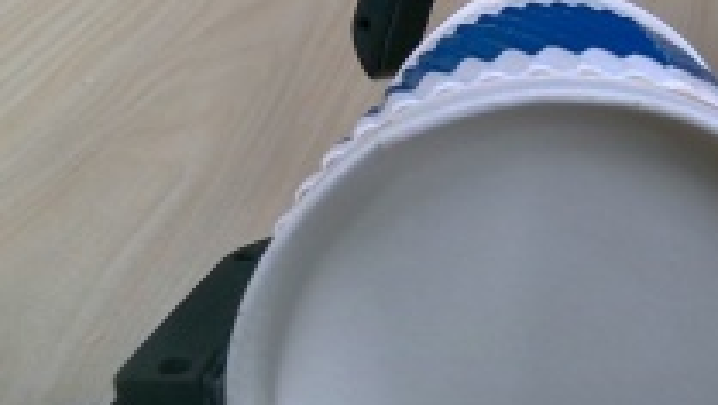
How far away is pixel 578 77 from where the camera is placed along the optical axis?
0.064 m

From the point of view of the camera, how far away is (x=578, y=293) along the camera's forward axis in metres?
0.068

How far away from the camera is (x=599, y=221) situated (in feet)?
0.217

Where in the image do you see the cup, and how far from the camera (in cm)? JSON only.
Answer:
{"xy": [561, 351], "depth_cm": 7.0}

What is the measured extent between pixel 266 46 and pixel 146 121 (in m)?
0.057

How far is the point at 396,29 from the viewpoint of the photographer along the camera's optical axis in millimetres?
169

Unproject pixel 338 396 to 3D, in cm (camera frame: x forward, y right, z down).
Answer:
(7.4, -0.2, 1.9)

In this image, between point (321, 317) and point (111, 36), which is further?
point (111, 36)

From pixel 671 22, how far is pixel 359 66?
15.6 centimetres

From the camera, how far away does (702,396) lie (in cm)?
6.8

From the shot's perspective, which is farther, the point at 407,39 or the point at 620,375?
the point at 407,39

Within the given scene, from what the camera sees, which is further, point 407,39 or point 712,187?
point 407,39

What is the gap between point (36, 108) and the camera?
0.874ft

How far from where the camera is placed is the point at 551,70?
0.065 metres

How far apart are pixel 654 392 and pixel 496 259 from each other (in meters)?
0.021

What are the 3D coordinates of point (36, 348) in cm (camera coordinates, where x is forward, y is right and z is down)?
(21.3, -8.4, 3.9)

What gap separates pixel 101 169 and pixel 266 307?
19.6 cm

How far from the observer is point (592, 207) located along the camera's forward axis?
6.6 centimetres
